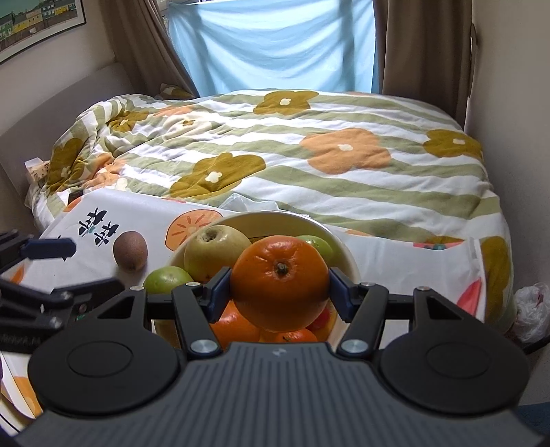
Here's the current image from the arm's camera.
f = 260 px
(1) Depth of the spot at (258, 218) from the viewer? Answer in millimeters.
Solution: 295 mm
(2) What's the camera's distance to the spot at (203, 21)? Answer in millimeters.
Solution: 1239 mm
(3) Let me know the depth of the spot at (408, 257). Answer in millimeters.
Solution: 261 mm
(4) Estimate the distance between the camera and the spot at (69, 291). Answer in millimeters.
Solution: 103 mm
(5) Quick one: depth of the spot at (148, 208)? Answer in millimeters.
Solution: 387 mm
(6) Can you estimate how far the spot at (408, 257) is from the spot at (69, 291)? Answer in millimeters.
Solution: 309 mm
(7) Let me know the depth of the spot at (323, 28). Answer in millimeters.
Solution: 1137 mm
